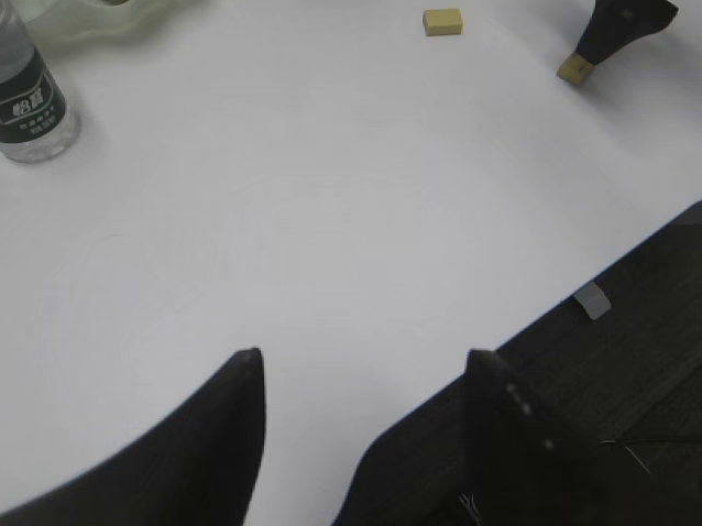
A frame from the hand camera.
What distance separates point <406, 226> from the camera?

about 385 mm

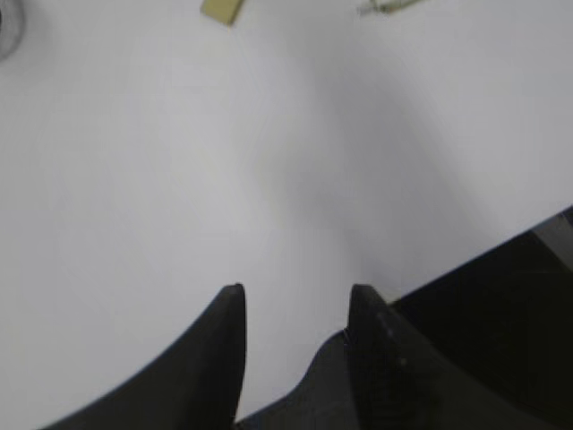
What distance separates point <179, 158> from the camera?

about 307 mm

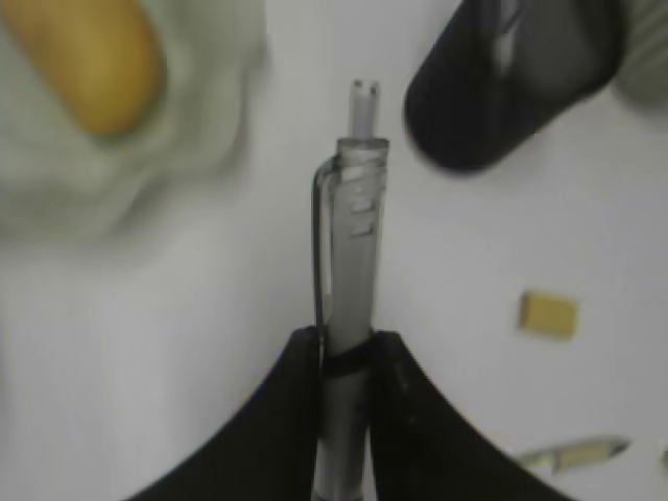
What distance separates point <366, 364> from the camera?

about 109 mm

